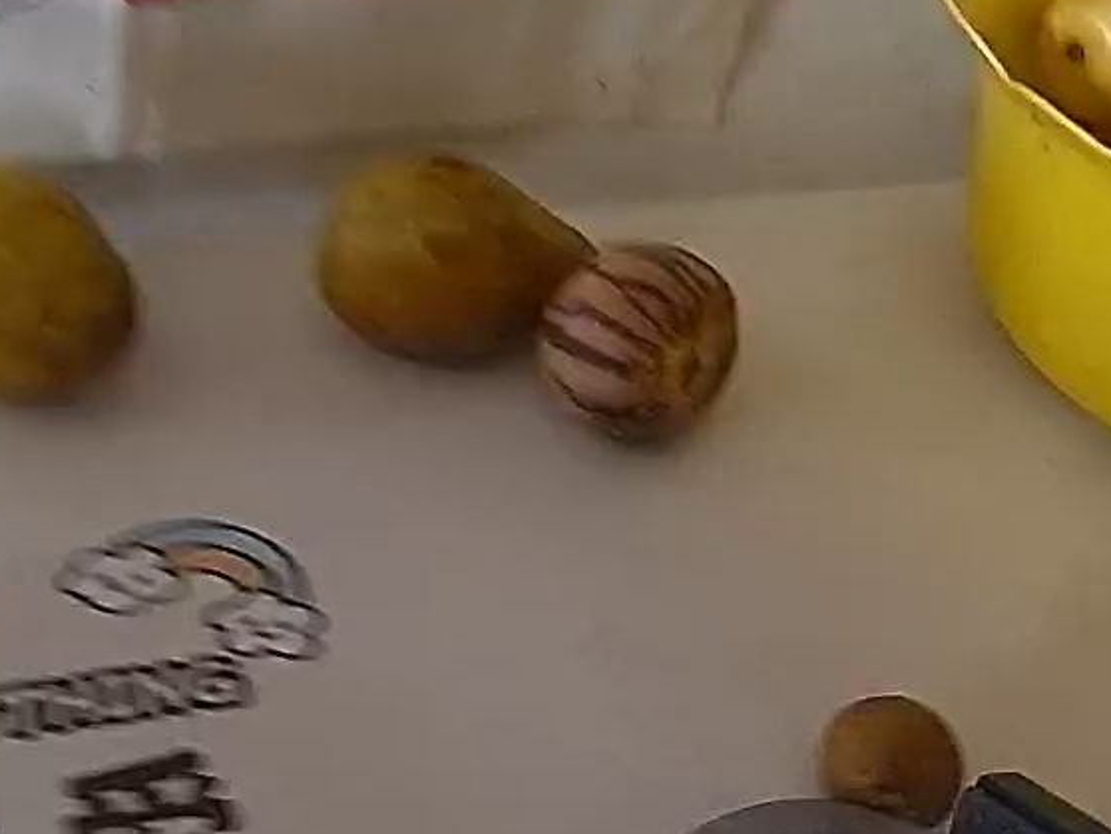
<question>Would turning the camera to the right make the yellow round fruit seen at x=4, y=283 drift toward the edge of the frame? Format: JSON</question>
<answer>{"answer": "yes"}</answer>
<question>Which image direction, left or right, takes a centred tool away from the yellow round fruit seen at x=4, y=283? Format: JSON</question>
<answer>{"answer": "right"}</answer>
